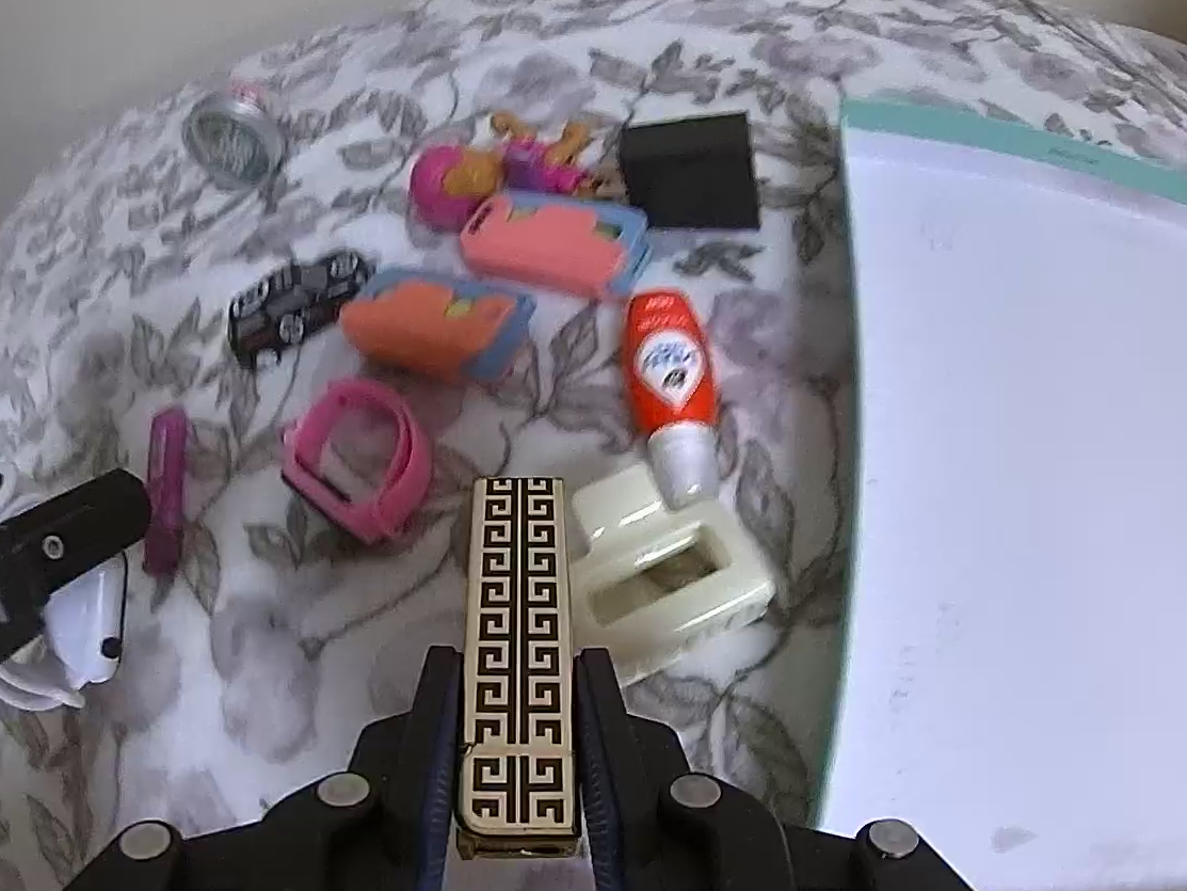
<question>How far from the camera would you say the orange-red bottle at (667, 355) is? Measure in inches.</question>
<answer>It's about 7.7 in away.</answer>
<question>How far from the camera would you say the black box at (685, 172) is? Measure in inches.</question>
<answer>It's about 8.4 in away.</answer>
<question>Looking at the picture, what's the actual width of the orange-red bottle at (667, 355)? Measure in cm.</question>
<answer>Best guess: 2.6 cm.</answer>
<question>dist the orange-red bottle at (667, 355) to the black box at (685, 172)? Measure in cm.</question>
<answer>It comes to 7.8 cm.</answer>
